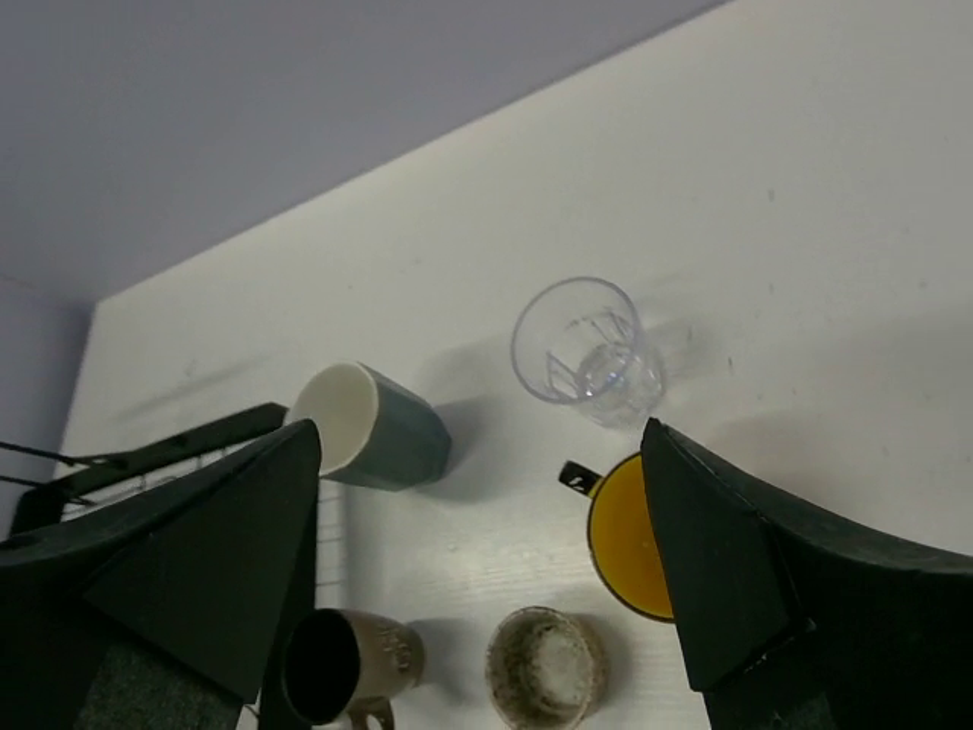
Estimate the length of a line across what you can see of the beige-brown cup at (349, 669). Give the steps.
True span: about 9.5 cm
Endpoints: (282, 662), (420, 677)
Span in pixels = sqrt((420 - 282)^2 + (677 - 662)^2) = 139 px
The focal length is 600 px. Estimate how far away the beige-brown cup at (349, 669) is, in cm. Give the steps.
Distance = focal length * true span / span in pixels = 600 * 9.5 / 139 = 41.0 cm
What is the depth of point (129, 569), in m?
0.07
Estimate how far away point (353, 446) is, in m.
0.41
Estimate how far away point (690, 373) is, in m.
0.42
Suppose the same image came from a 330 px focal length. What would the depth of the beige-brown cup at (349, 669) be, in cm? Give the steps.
Distance = focal length * true span / span in pixels = 330 * 9.5 / 139 = 22.6 cm
